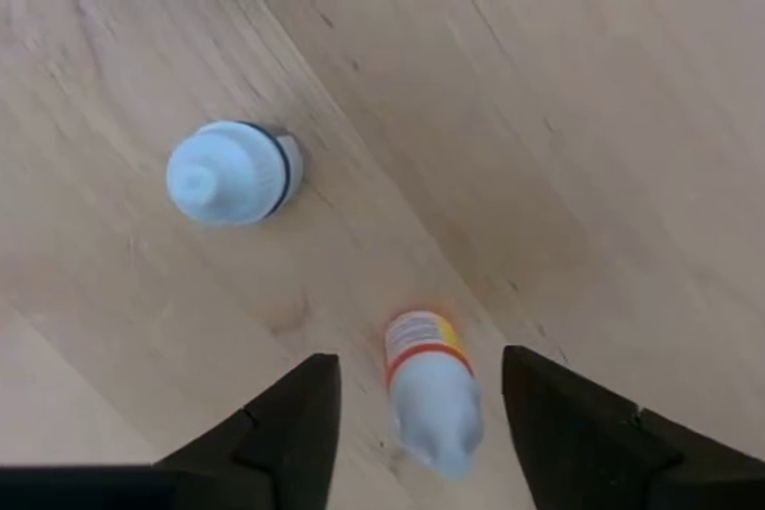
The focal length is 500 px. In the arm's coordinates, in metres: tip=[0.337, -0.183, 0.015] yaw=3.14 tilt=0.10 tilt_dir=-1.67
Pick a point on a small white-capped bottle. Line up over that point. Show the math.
Small white-capped bottle: pixel (431, 384)
Spot straight below the gripper: (419, 363)
Offset right in the image ≈ 0.000 m
Offset up in the image ≈ 0.002 m
Image right, in the arm's axes = (cos(yaw), sin(yaw)) = (cos(3.14), sin(3.14)) = (-1.000, 0.002)
Image up, in the arm's axes = (-sin(yaw), cos(yaw)) = (-0.002, -1.000)
Move = offset right * image right + offset up * image up = 0.000 * (-1.000, 0.002) + 0.002 * (-0.002, -1.000) = (0.000, -0.002) m
New position = tip + move = (0.337, -0.183) + (0.000, -0.002) = (0.337, -0.185) m
Length of the move = sqrt(0.000^2 + (-0.002)^2) = 0.002 m
Lined up already (within 0.02 m)? 0.002 < 0.02, so yes
